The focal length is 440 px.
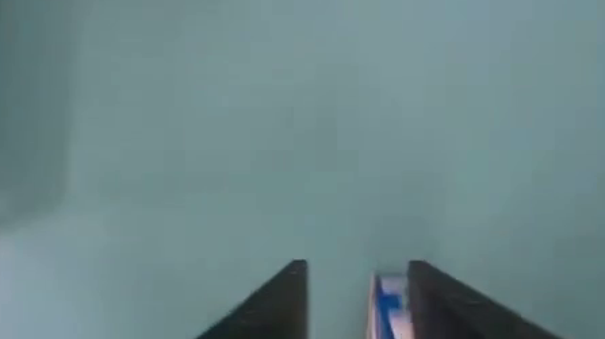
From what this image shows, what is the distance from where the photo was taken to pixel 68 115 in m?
0.28

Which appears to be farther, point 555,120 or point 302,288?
point 555,120

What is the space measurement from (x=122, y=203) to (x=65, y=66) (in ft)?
0.29

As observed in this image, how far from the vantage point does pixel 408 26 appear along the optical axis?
0.859ft

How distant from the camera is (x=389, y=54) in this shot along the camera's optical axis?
26.3cm

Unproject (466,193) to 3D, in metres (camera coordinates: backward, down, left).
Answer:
(-0.266, 0.015, -0.101)

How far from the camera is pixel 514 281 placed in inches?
10.55

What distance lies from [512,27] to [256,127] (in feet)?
0.53

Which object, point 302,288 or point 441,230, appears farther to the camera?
point 441,230

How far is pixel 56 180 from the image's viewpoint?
280 mm

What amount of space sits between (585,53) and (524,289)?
0.15 m

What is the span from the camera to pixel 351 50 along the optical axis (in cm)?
26.5

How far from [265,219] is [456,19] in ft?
0.54

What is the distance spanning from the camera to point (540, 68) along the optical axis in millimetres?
259

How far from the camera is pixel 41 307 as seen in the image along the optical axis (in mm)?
286

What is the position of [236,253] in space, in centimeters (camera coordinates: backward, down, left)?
(-27.7, 5.3, 4.2)

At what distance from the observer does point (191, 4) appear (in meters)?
0.27

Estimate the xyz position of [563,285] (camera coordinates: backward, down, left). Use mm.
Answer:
(-266, 74, -166)

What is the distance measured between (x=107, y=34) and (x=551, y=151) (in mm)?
277

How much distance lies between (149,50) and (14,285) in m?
0.18
